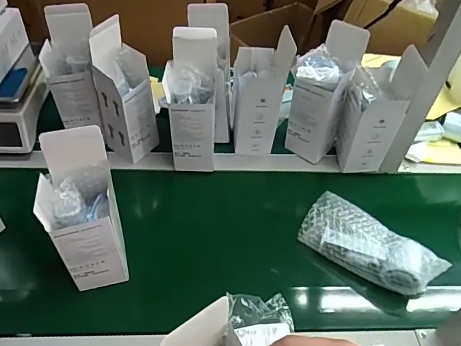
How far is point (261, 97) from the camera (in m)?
0.686
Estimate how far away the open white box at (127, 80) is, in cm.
70.4
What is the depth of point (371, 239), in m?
0.598
